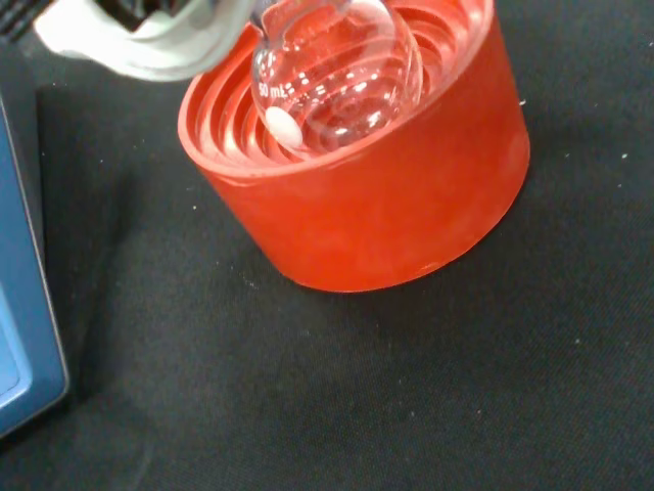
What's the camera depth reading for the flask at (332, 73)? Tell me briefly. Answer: Maybe 16.7 cm.
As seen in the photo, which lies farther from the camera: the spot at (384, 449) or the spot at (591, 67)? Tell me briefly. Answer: I think the spot at (591, 67).
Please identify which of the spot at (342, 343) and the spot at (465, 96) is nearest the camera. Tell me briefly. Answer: Going with the spot at (465, 96).
